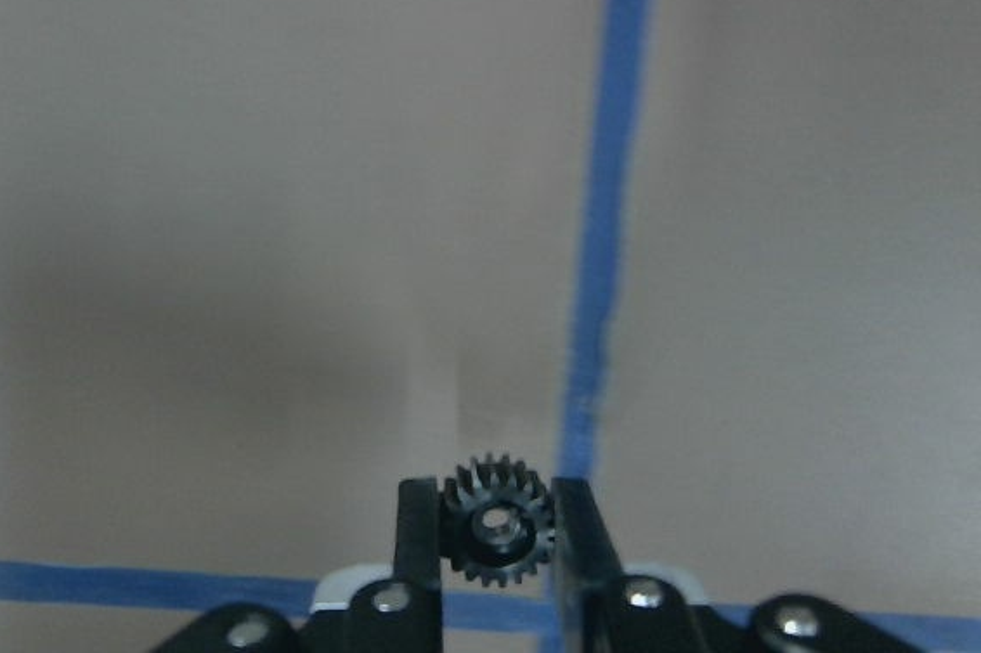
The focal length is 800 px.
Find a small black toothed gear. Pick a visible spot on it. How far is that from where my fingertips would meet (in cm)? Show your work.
Where the fingertips would meet: at (493, 528), depth ≈ 16.0 cm
Small black toothed gear: at (498, 506), depth ≈ 14.6 cm
Ahead = object depth - fingertip depth = 14.6 - 16.0 = -1.4 cm
Right of the fingertips ≈ 0.0 cm
Down from the fingertips ≈ -0.9 cm
Straight-line distance = √(ahead² + right² + down²) = √((-1.4)² + 0.0² + (-0.9)²) = 1.7 cm
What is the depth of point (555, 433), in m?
0.19
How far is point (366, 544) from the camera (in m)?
0.19
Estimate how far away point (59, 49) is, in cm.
16.7
